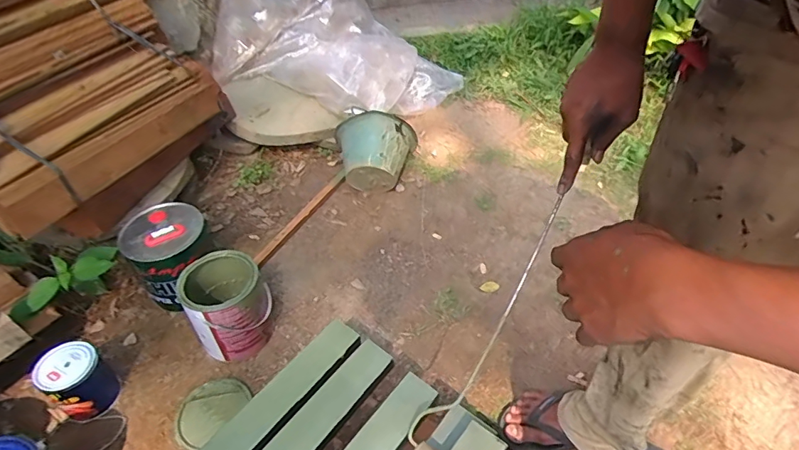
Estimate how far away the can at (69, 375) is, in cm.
94.2
